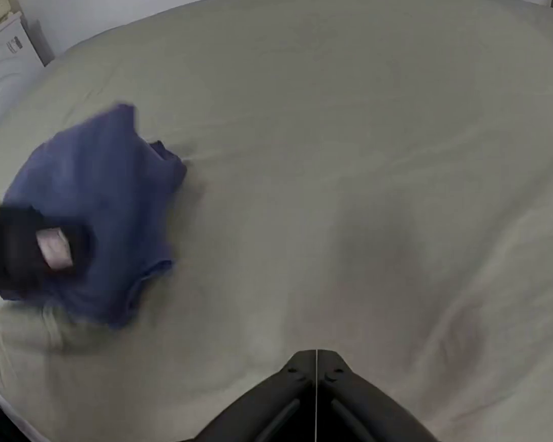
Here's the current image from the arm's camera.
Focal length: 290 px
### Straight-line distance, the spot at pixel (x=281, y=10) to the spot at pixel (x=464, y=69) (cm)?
39.5cm

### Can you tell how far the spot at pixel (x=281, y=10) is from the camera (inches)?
Depth: 19.2in.

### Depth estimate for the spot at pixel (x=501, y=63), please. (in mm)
About 266mm.

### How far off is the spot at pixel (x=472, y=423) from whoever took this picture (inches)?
It's about 4.0in away.

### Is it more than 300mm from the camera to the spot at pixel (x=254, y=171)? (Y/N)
N

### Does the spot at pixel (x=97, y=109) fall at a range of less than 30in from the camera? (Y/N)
Y

